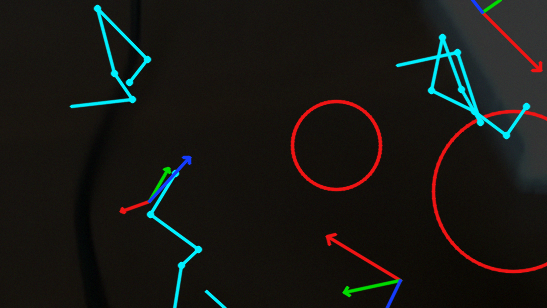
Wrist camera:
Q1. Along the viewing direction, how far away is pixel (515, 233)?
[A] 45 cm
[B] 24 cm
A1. [B]

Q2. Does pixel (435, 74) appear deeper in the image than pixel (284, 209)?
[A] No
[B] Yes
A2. [B]

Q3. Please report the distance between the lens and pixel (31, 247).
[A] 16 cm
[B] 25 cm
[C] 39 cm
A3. [B]

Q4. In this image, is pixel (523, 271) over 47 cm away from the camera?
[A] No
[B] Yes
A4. [A]

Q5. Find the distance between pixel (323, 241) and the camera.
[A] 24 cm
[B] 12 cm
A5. [A]

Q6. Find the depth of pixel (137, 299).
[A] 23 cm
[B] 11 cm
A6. [A]

